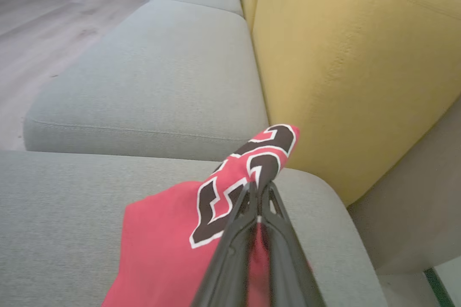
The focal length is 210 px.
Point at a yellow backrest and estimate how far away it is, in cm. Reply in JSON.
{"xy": [346, 76], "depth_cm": 34.9}
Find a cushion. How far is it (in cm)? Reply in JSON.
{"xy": [47, 213], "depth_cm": 25.2}
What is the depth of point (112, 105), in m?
0.455
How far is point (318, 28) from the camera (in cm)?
36.8
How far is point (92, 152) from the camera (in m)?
0.427
